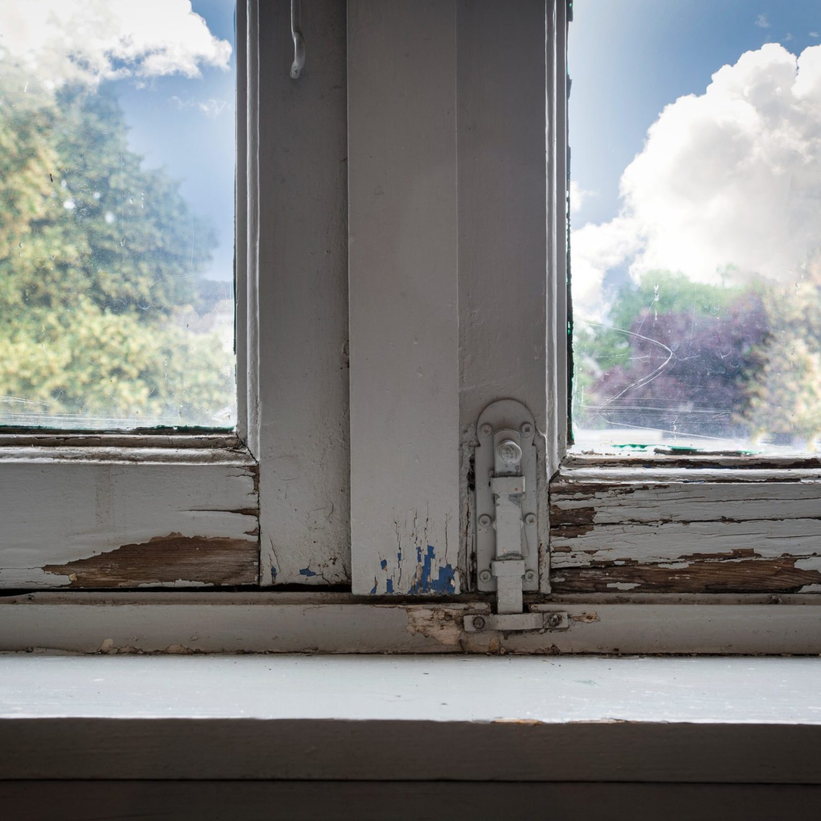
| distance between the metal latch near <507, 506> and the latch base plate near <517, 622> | 0.064 m |
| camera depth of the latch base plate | 0.385 m |
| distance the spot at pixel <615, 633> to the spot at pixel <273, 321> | 0.255 m |
